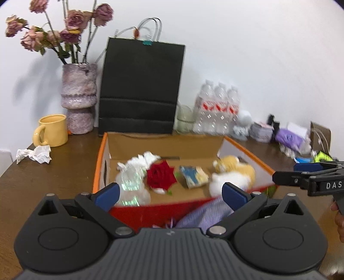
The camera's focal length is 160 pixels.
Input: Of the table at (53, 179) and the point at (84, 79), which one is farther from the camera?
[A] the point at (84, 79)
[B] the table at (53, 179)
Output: [A] the point at (84, 79)
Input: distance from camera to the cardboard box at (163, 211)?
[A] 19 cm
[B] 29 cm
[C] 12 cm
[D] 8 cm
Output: [A] 19 cm
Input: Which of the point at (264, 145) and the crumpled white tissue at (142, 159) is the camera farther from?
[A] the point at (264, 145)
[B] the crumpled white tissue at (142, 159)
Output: [A] the point at (264, 145)
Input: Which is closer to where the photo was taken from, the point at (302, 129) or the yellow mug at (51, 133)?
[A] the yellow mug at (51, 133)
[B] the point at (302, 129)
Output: [A] the yellow mug at (51, 133)
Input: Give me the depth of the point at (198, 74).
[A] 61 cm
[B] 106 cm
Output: [A] 61 cm
